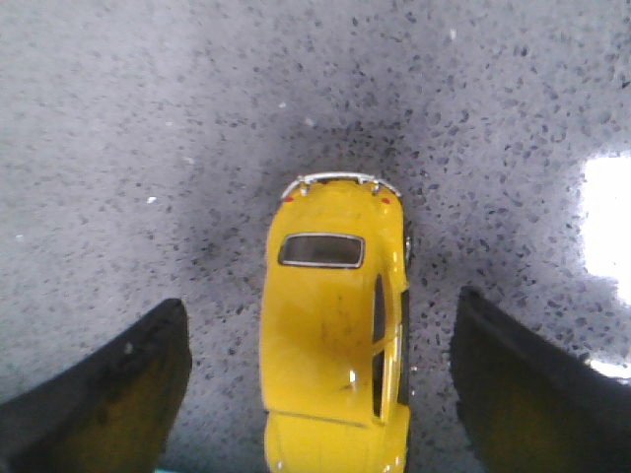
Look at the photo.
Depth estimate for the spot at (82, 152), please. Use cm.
19.9 cm
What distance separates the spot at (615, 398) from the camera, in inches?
2.7 in
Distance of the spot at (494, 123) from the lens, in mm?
151 mm
